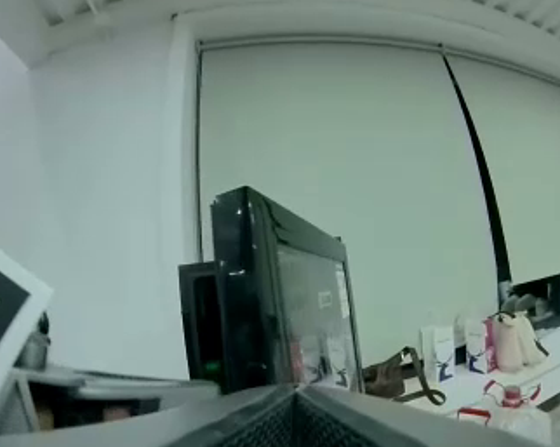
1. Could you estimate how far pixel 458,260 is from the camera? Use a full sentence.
The camera is separated from pixel 458,260 by 1.335 m.
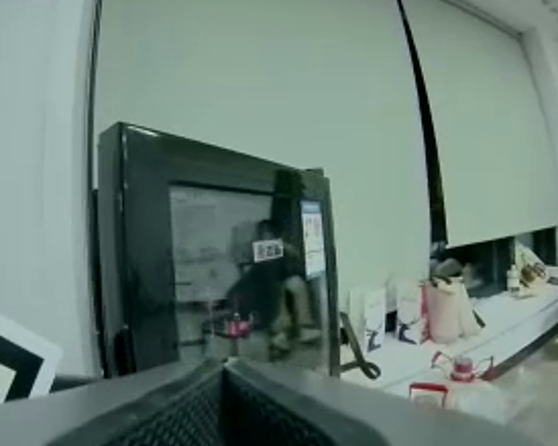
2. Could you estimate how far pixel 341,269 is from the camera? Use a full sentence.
The camera is separated from pixel 341,269 by 1.460 m.
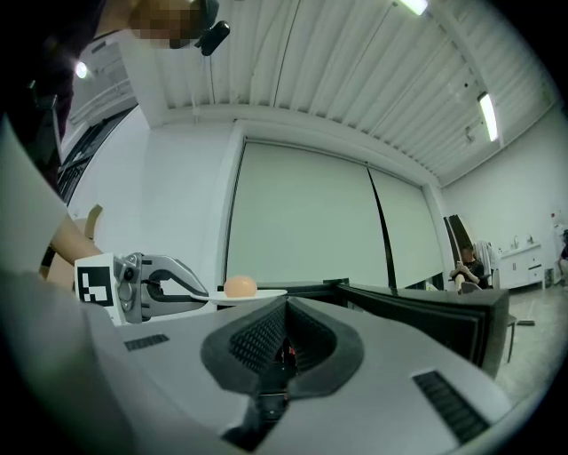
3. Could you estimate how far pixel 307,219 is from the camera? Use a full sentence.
The camera is separated from pixel 307,219 by 1.278 m.
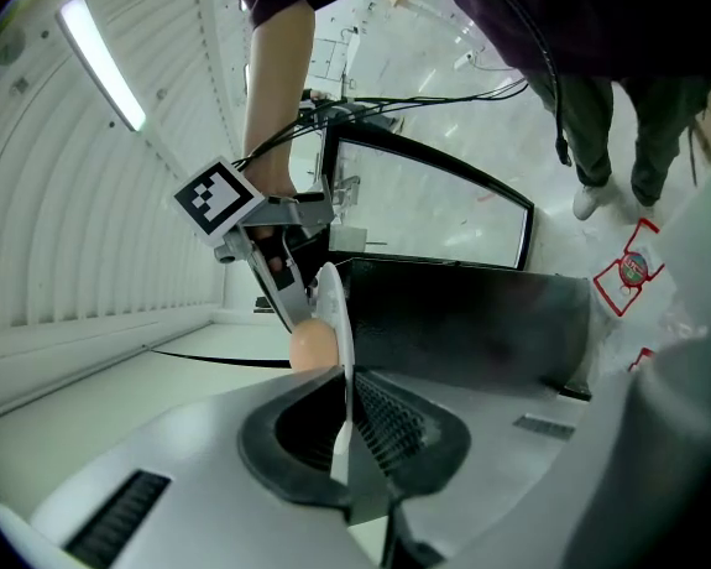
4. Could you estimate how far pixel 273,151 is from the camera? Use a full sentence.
The camera is separated from pixel 273,151 by 0.158 m.
